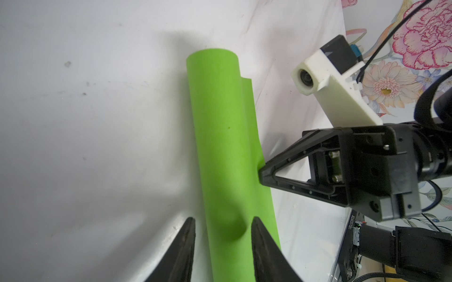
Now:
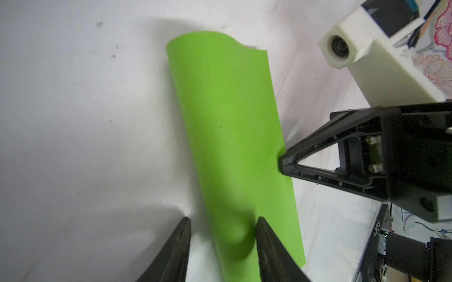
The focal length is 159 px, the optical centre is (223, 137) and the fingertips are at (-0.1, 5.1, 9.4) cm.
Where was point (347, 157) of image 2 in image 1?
[316, 169]
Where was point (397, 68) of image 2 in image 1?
[348, 98]
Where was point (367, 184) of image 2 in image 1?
[332, 192]
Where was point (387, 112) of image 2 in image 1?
[343, 132]
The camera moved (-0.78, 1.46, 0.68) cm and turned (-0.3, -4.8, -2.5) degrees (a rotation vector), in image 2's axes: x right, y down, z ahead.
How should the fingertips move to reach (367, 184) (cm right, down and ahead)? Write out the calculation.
Same point in image 1: (332, 192)
Lens distortion: small
With the camera's turn undone = (332, 192) rotated by (0.3, 4.8, 2.5) degrees = (350, 200)
Parallax in x = 350 - 367 = -17 px
Pixels from centre = 350 - 223 = 127 px
Depth = (focal length * move right - pixels from centre * move ahead) / parallax = (159 * (-0.78) - 127 * 0.68) / (-17) = (-124.02 - 86.36) / (-17) = -210.38 / (-17) = 12.4 cm
Right of the camera ≈ 11.3 cm
Down from the camera ≈ 3.5 cm
Offset = (right, down, depth) - fingertips = (11.3, 3.5, 12.4) - (-0.1, 5.1, 9.4) = (11.4, -1.6, 3.0) cm
Is that point where the fingertips would close? no
